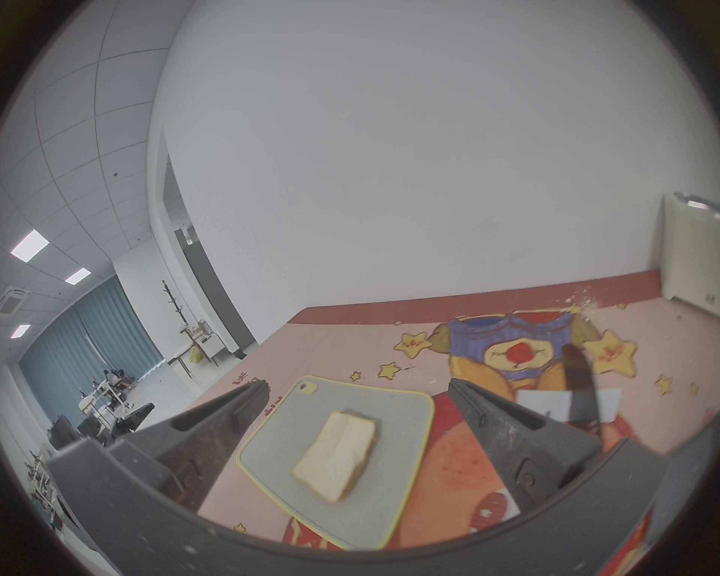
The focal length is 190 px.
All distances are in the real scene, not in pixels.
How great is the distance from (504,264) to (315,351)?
17.47 inches

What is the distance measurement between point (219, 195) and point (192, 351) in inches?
132.89

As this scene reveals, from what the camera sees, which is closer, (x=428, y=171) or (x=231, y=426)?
(x=231, y=426)

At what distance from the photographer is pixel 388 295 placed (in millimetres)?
520

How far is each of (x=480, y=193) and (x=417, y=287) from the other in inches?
9.78

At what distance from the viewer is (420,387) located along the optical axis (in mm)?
244

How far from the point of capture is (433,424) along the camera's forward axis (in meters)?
0.189

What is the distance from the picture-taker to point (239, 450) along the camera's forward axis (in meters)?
0.225

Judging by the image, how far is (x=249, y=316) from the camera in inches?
47.00

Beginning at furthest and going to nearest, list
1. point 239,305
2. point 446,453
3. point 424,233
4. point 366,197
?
1. point 239,305
2. point 366,197
3. point 424,233
4. point 446,453

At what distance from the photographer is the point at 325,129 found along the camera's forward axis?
39.3 centimetres

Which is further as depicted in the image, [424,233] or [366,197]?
[366,197]

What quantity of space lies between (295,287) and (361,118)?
0.598 m

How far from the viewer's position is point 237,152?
0.567 meters

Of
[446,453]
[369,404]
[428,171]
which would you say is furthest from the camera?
[428,171]

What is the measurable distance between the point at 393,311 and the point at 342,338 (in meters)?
0.136

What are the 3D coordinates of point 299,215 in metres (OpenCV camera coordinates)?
(-0.186, -0.225, 0.564)

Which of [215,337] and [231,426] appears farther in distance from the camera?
[215,337]

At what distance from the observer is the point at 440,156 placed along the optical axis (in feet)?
1.005

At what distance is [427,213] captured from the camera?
37.3cm

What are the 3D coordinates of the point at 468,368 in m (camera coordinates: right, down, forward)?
(0.151, 0.112, 0.238)

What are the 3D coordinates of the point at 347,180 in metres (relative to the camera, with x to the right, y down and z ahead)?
(-0.030, -0.258, 0.432)

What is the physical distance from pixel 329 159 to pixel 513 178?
40.5cm
